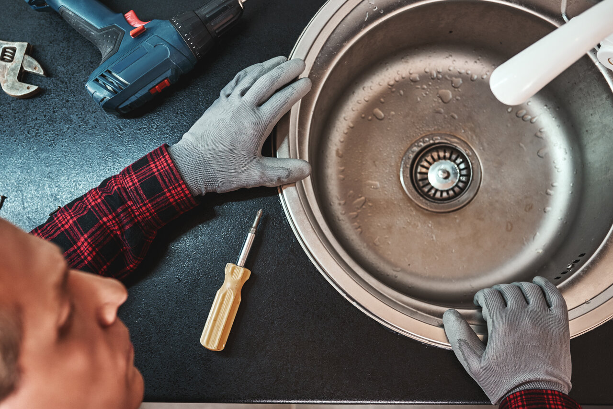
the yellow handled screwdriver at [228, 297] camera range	52.4 centimetres.
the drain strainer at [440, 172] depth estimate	68.5 centimetres.
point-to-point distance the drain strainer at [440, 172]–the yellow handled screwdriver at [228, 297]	36.5 centimetres.
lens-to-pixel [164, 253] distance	54.7 centimetres.
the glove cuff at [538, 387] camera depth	52.4 centimetres.
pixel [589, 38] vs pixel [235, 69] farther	Pixel [235, 69].
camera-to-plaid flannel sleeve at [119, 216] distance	52.6 centimetres.
